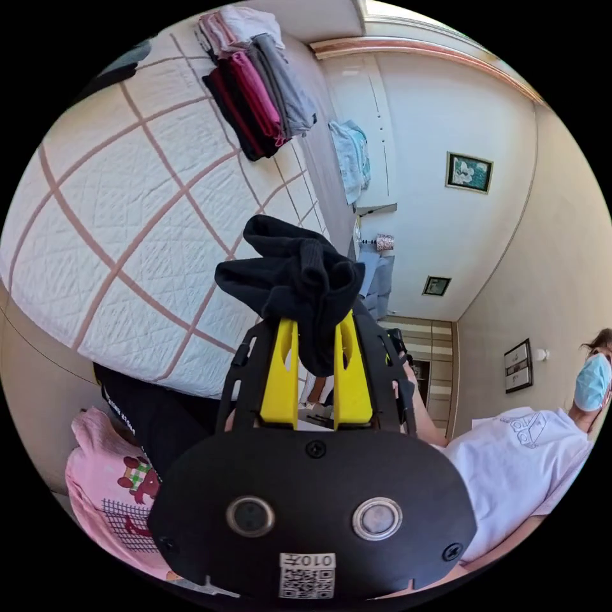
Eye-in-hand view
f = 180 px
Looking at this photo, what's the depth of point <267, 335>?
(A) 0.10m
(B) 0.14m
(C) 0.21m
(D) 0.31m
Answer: A
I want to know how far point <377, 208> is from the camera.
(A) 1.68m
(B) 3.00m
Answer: A
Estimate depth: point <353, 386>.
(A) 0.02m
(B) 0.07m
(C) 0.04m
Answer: B
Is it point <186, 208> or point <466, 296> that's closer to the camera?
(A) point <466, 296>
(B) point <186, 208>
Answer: B
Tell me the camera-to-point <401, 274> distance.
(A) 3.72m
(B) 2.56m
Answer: B
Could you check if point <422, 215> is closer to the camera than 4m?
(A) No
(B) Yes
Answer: B
